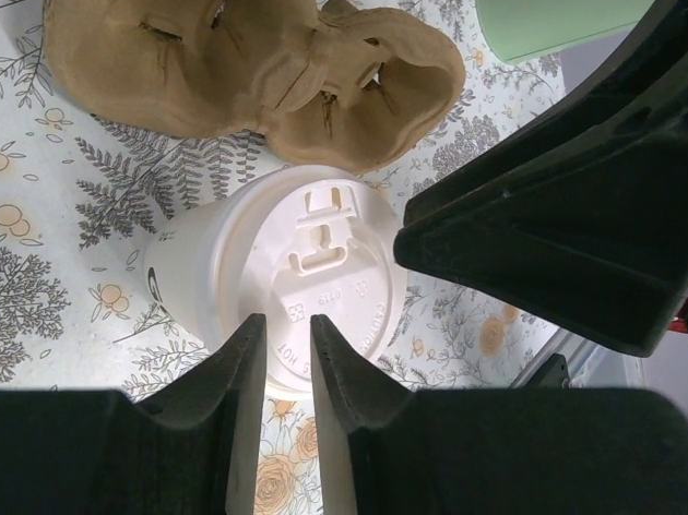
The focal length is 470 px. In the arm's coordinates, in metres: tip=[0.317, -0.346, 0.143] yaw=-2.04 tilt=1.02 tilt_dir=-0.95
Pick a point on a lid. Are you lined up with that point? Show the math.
Lid: at (321, 270)
Going straight down, the gripper lands at: (166, 293)
Error right in the picture ≈ 0.023 m
Error up in the picture ≈ 0.014 m
Picture right, in the arm's axes = (cos(yaw), sin(yaw)) = (cos(-2.04), sin(-2.04)) = (-0.452, -0.892)
Picture up, in the arm's axes = (-sin(yaw), cos(yaw)) = (0.892, -0.452)
Move = error right * picture right + error up * picture up = 0.023 * (-0.452, -0.892) + 0.014 * (0.892, -0.452) = (0.002, -0.027) m
Target = tip + move = (0.317, -0.346) + (0.002, -0.027) = (0.319, -0.373) m
Length of the move = sqrt(0.002^2 + (-0.027)^2) = 0.027 m
Lined up (within 0.02 m)? 0.027 >= 0.02, so no
